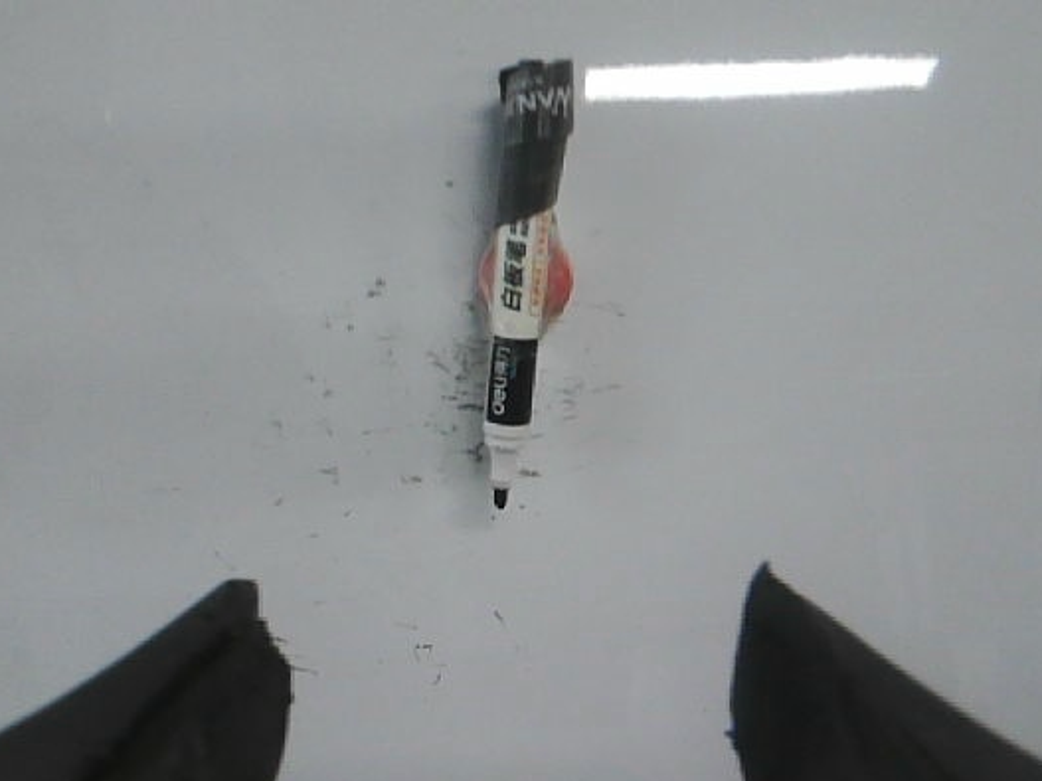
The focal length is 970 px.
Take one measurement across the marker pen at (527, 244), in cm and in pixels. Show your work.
Physical size ≈ 12.7 cm
Endpoints: (512, 480), (539, 61)
Apparent size = sqrt((539 - 512)^2 + (480 - 61)^2) = 420 px
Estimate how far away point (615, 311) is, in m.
0.317
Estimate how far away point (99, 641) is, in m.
0.355
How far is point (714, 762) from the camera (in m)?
0.371
